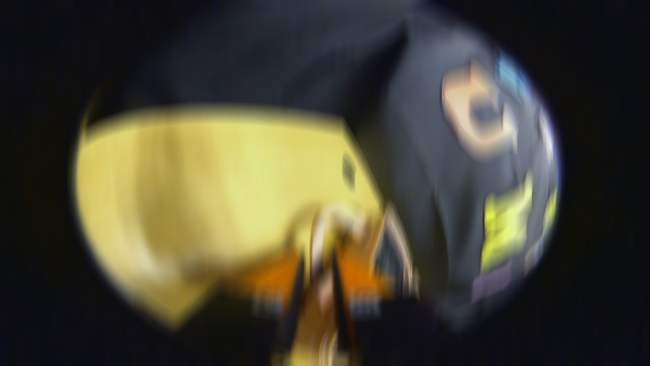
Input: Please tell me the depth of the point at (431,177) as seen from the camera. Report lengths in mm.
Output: The depth is 371 mm.
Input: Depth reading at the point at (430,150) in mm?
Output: Roughly 350 mm from the viewpoint.
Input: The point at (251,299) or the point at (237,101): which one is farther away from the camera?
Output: The point at (237,101), by depth.
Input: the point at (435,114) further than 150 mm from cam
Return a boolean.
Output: True
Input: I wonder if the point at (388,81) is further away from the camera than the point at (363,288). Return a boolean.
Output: True
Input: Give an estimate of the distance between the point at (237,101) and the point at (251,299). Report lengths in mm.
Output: Approximately 515 mm.
